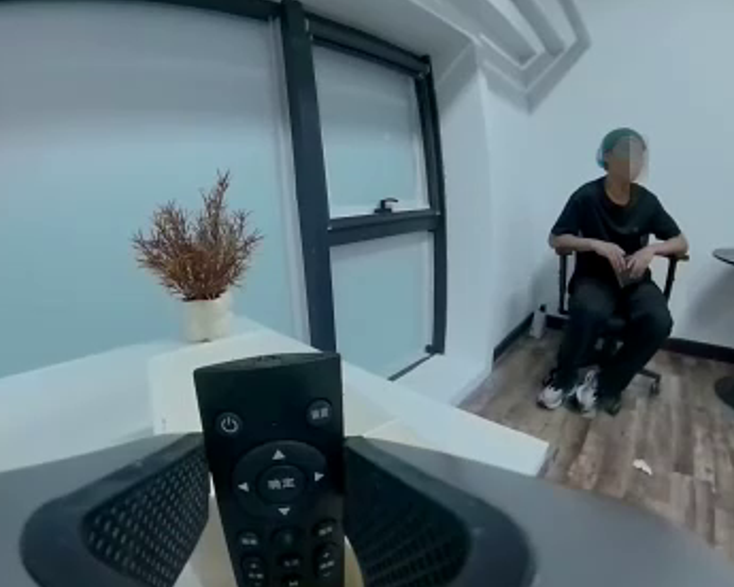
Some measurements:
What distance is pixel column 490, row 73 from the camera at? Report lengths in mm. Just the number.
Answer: 1743
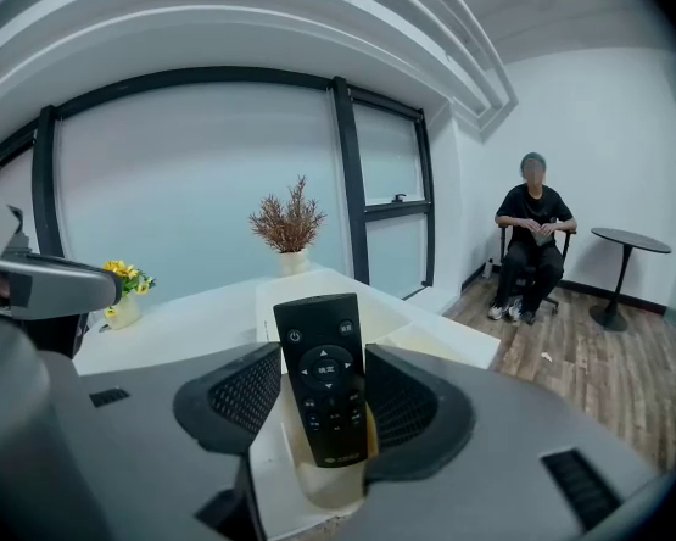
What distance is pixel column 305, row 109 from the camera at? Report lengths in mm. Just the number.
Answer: 845
